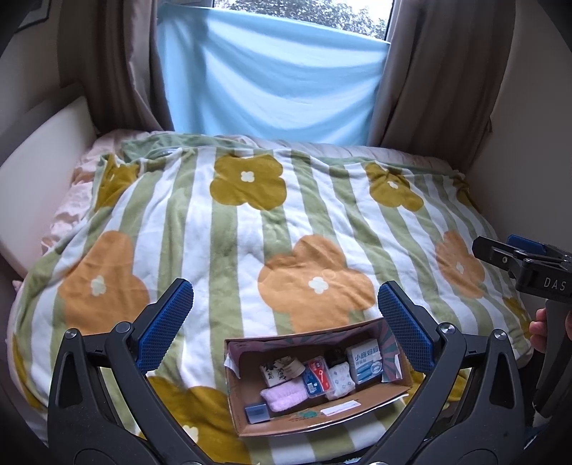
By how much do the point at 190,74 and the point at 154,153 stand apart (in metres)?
0.457

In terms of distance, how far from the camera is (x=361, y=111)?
1029 millimetres

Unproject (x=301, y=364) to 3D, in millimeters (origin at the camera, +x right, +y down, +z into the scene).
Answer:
(27, 264, 339)

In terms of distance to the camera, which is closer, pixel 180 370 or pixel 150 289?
pixel 180 370

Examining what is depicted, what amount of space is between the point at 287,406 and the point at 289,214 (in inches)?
19.37

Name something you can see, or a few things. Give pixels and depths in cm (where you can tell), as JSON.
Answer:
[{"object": "pink fuzzy cloth", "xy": [284, 393], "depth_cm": 30.5}, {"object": "soft blanket", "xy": [250, 232], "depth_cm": 56.9}, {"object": "small blue box", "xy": [256, 413]}, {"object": "brown cardboard box", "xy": [314, 411]}]

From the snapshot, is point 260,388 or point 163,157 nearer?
point 260,388

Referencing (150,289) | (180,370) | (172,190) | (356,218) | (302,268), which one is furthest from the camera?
(356,218)

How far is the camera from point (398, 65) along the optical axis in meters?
0.685

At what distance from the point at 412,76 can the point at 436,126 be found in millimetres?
346

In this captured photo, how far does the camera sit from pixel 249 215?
24.05 inches

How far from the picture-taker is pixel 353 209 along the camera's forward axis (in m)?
0.702

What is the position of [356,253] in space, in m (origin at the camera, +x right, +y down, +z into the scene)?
(0.190, 0.094, 0.577)

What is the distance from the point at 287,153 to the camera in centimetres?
80.2

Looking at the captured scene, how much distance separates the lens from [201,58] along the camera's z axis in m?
0.741

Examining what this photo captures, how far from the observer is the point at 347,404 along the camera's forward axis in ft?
0.925

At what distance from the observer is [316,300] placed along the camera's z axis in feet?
1.548

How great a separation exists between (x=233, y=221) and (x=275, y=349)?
1.115ft
